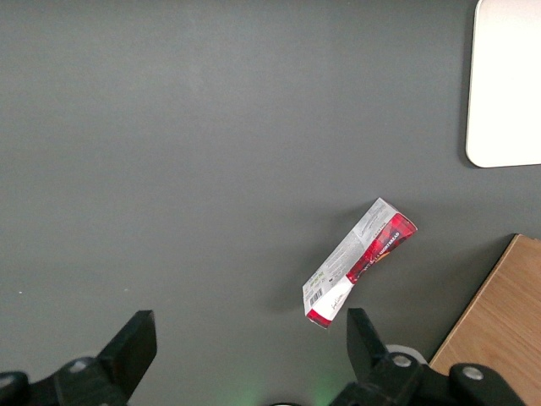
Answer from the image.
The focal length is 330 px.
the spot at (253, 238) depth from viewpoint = 584mm
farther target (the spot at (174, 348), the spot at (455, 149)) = the spot at (174, 348)
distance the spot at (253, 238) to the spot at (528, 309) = 439mm
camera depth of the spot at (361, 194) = 559mm
